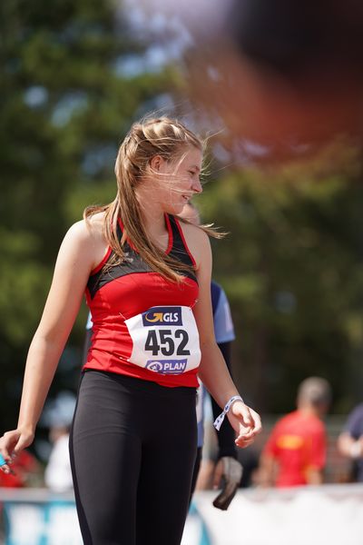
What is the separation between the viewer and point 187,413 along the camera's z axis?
562 centimetres

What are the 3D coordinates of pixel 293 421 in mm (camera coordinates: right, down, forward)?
(993, 1315, 17531)

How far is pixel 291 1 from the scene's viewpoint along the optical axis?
20.8m

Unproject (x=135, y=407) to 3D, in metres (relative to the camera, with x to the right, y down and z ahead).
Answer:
(-0.13, 0.37, 5.41)

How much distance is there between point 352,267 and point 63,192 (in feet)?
27.0

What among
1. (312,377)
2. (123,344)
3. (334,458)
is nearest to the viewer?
(123,344)

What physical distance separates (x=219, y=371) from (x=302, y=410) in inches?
457

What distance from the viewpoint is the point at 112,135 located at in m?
41.0

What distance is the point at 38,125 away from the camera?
40.2 meters

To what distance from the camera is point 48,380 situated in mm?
5613

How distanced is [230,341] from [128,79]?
3339 centimetres

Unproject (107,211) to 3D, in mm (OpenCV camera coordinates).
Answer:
(-218, -180, 5824)

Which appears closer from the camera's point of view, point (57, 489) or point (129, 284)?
point (129, 284)

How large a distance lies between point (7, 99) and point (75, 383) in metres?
9.36

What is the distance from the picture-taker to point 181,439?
5.58 meters

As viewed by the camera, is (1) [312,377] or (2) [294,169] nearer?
(2) [294,169]

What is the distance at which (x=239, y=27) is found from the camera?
21.4m

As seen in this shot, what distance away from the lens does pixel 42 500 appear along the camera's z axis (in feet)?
41.9

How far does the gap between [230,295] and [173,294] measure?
115 ft

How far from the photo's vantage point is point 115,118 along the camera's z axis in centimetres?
4022

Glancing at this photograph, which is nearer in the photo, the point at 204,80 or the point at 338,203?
the point at 204,80

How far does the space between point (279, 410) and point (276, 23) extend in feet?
112

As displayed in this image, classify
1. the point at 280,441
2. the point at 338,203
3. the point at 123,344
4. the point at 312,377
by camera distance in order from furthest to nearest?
the point at 312,377 → the point at 338,203 → the point at 280,441 → the point at 123,344
